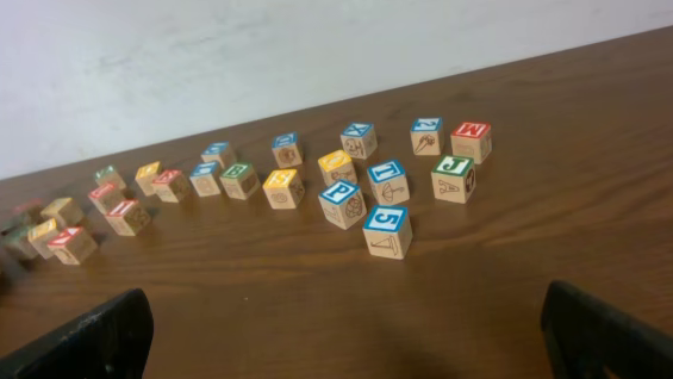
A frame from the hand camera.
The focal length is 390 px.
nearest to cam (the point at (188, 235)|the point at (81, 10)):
The point at (188, 235).
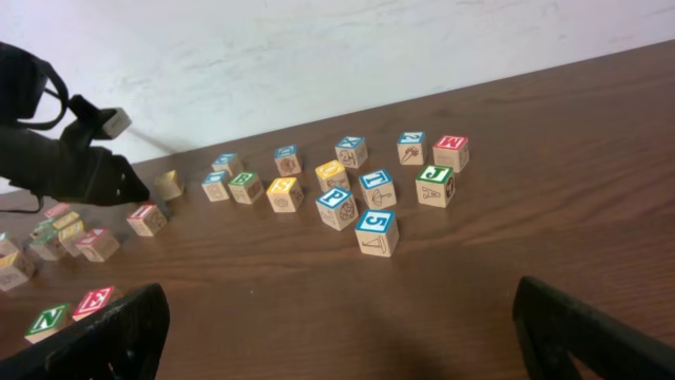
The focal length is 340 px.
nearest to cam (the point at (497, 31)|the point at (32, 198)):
The point at (497, 31).
